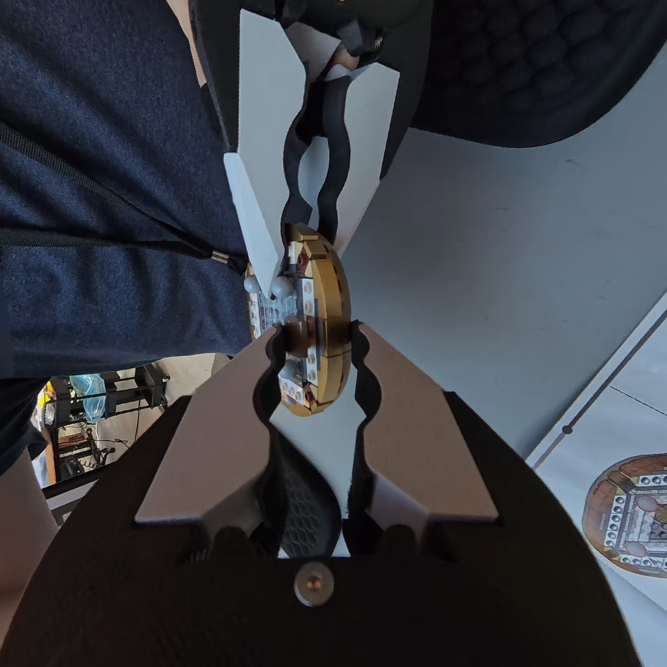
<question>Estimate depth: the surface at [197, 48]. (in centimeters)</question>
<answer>The depth is 11.6 cm.</answer>
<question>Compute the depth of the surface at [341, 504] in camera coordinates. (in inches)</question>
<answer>Close to 13.4 in.</answer>
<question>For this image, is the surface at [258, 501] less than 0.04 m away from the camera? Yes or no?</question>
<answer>no</answer>
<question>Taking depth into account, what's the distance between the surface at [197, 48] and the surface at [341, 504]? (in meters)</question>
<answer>0.362 m or so.</answer>
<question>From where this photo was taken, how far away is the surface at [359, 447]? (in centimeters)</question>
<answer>Depth: 7.6 cm.</answer>
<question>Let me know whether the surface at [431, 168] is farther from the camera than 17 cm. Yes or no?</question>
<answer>yes</answer>
